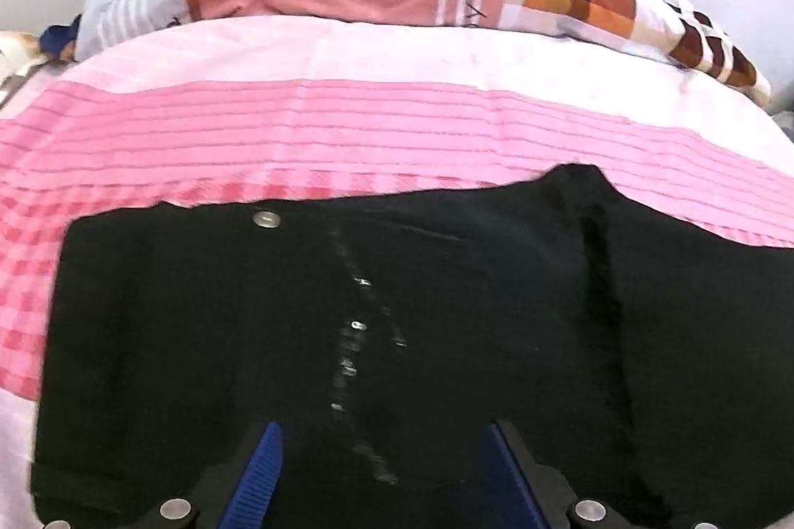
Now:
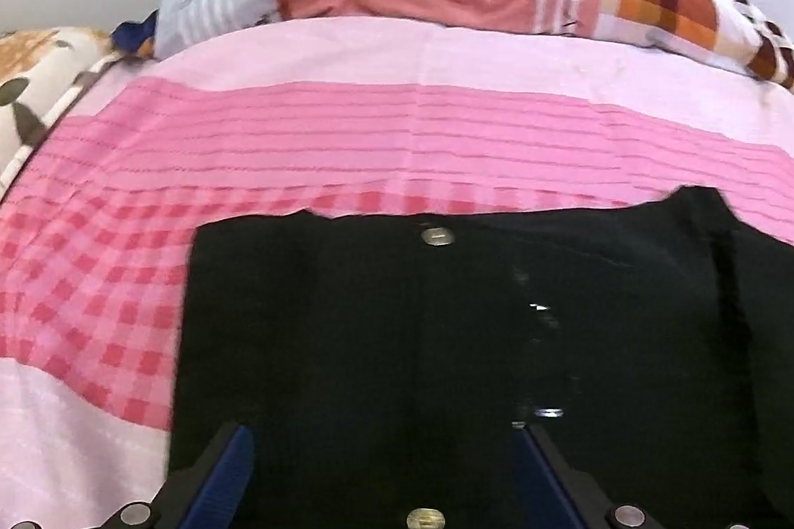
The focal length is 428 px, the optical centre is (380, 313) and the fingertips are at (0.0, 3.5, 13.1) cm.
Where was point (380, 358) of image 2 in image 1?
[206, 333]
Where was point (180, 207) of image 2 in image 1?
[77, 204]
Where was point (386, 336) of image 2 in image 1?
[211, 312]
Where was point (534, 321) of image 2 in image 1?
[359, 296]
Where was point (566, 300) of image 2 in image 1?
[398, 276]
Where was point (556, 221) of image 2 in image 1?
[402, 201]
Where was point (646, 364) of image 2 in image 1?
[487, 339]
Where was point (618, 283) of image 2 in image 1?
[459, 259]
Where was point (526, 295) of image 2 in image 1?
[351, 271]
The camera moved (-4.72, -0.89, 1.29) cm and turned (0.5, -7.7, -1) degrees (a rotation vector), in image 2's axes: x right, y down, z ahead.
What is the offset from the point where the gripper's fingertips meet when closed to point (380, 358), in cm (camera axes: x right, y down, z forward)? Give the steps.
Match in image 1: (206, 333)
Lens distortion: too large to triangulate
Depth by eye ~ 15.6 cm
Right of the camera = (x - centre x) * depth / focal length = (380 - 380) * 15.6 / 428 = 0.0 cm
Down from the camera = (y - centre y) * depth / focal length = (358 - 313) * 15.6 / 428 = 1.6 cm
Offset = (right, down, depth) - fingertips = (0.0, 1.6, 15.6) - (0.0, 3.5, 13.1) = (0.0, -1.9, 2.5) cm
Is that point where the fingertips would close? no
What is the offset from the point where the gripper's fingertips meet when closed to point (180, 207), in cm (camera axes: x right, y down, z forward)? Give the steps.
Match in image 1: (77, 204)
Lens distortion: too large to triangulate
Depth by eye ~ 25.7 cm
Right of the camera ~ -13.3 cm
Down from the camera ~ -7.1 cm
Offset = (right, down, depth) - fingertips = (-13.3, -7.1, 25.7) - (0.0, 3.5, 13.1) = (-13.3, -10.6, 12.6) cm
Is that point where the fingertips would close? no
